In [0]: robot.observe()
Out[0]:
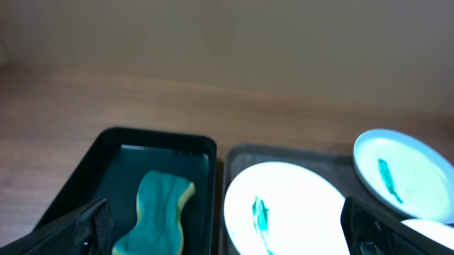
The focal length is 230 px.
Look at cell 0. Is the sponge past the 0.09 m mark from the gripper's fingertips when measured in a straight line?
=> yes
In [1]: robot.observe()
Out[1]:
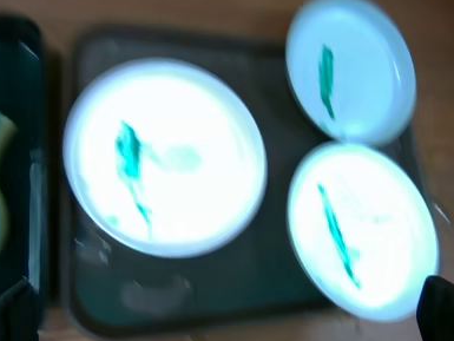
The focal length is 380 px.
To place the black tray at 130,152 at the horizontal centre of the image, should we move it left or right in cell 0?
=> right
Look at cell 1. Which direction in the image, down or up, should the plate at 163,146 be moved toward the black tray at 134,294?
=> down
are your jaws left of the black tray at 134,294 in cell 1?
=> no
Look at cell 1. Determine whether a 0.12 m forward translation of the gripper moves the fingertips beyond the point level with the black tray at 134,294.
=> no
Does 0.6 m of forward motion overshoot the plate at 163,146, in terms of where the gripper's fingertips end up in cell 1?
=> yes
